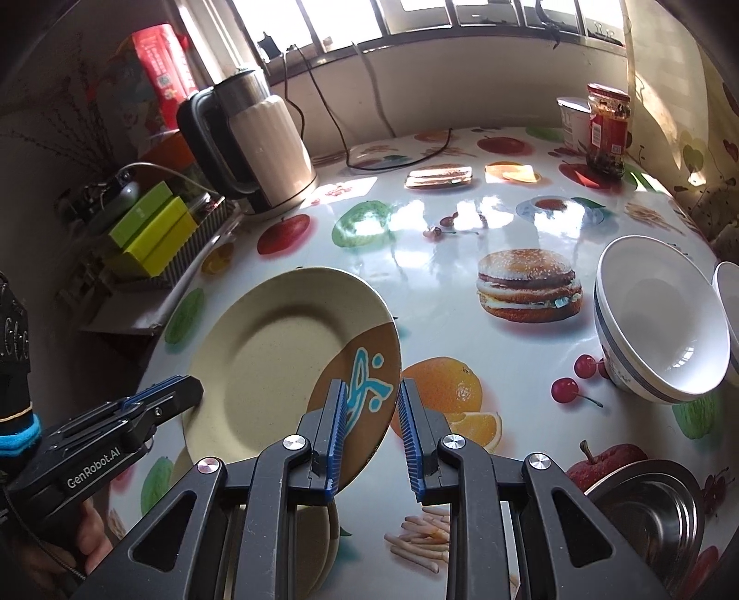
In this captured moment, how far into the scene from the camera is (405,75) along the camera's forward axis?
0.413 metres

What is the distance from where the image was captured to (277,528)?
0.045 m

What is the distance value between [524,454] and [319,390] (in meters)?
0.128

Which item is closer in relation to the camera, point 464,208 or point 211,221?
point 464,208

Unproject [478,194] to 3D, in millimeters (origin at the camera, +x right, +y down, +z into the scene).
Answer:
(130, -142, 301)

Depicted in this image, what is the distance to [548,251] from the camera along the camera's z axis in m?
0.221

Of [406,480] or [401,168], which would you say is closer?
[406,480]

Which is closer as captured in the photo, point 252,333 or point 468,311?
point 252,333

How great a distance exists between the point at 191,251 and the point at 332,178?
0.282m

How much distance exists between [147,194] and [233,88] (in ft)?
0.880

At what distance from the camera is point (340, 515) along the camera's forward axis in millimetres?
147

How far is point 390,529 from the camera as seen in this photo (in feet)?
0.440

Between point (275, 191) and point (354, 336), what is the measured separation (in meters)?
0.339

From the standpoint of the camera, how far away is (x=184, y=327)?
1.032 feet

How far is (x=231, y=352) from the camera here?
0.167m

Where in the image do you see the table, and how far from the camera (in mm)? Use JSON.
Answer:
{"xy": [462, 258], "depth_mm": 247}

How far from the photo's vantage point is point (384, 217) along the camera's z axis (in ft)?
1.045

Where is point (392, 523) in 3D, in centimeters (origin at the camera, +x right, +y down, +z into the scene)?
(1.4, 12.6, 13.7)

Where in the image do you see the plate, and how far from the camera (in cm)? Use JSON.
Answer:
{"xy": [276, 360], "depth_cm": 15.4}
